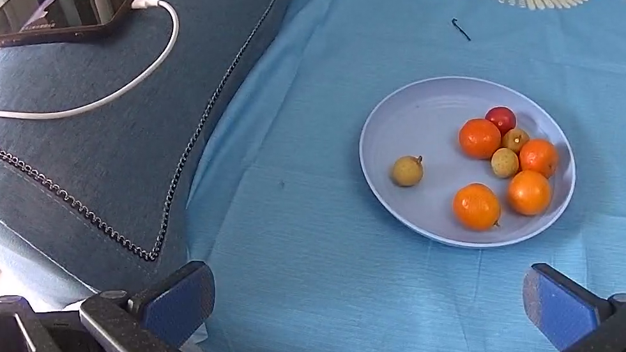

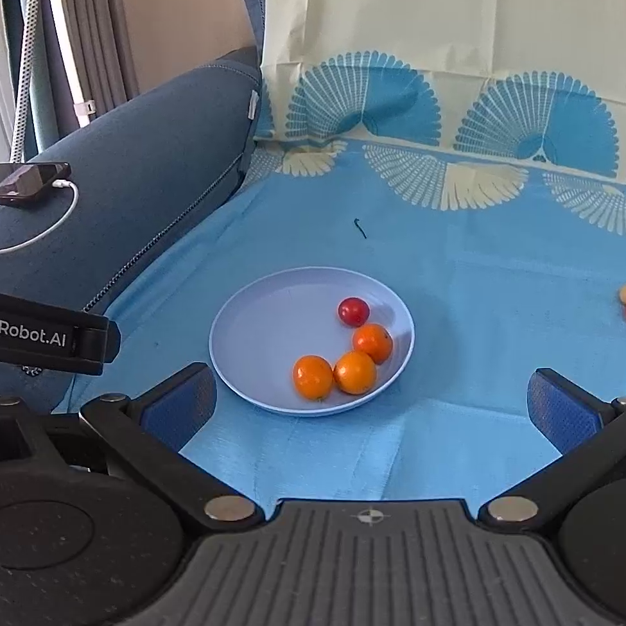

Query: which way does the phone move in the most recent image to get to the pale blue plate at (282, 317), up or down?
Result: down
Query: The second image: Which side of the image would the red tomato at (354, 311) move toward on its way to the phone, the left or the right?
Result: left
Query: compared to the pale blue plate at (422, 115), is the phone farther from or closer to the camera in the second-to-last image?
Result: closer
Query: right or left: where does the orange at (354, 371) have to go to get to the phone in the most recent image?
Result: left
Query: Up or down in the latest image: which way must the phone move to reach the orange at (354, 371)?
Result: down
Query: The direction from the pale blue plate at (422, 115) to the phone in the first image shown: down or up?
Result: up
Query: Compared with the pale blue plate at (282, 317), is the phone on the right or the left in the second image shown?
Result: left
